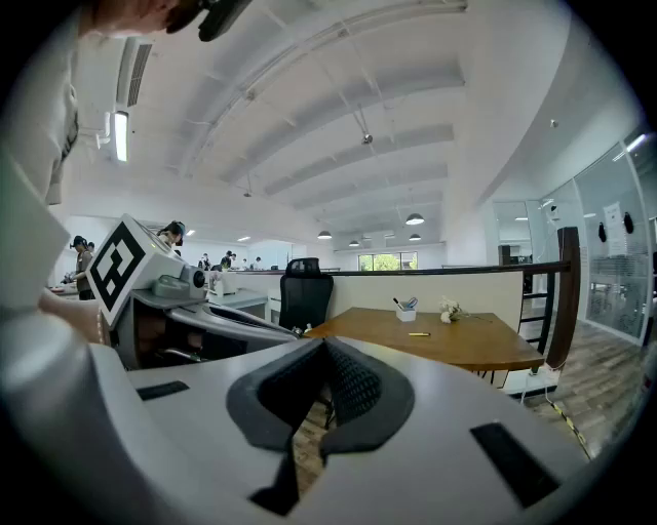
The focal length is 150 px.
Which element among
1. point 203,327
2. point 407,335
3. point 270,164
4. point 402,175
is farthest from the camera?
point 402,175

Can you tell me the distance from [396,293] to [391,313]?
14.7 cm

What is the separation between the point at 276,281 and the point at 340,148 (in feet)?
10.523

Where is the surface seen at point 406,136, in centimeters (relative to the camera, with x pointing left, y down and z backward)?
(-168.5, -260.8, -256.6)

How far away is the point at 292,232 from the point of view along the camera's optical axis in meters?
5.613

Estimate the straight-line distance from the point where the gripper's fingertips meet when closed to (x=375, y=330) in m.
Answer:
0.729

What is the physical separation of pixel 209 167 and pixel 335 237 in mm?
4707

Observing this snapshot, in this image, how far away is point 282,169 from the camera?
366.2cm

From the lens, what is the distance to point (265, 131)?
7.746ft

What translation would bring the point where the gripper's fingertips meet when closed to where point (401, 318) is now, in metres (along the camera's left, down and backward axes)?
(-0.447, 0.295, -0.716)

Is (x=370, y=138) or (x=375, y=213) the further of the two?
(x=375, y=213)

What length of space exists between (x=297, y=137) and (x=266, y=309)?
118.14 inches

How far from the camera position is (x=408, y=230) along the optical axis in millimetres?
5618

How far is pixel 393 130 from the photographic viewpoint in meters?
2.431

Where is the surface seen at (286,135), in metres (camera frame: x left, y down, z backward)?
(0.794, -2.462, -2.549)

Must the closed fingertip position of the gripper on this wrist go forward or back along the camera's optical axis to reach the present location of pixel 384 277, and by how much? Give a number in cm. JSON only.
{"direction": "forward", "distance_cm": 99.9}

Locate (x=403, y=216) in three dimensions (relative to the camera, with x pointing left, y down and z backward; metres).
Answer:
(-2.989, -1.644, -5.520)

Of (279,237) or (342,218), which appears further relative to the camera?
(342,218)

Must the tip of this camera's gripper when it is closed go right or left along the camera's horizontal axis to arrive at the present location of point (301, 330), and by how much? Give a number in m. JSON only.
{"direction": "left", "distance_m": 0.205}

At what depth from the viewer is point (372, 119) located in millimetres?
2252

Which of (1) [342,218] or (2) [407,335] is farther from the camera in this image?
(1) [342,218]

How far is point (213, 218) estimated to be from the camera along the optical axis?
3891 millimetres

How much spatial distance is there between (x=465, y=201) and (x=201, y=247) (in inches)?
286.33

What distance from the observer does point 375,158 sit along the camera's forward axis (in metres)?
3.274

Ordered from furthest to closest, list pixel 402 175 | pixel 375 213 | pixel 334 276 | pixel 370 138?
pixel 375 213 > pixel 402 175 > pixel 370 138 > pixel 334 276

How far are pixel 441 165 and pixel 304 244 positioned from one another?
201.25 inches

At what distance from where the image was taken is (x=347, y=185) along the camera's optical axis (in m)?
4.365
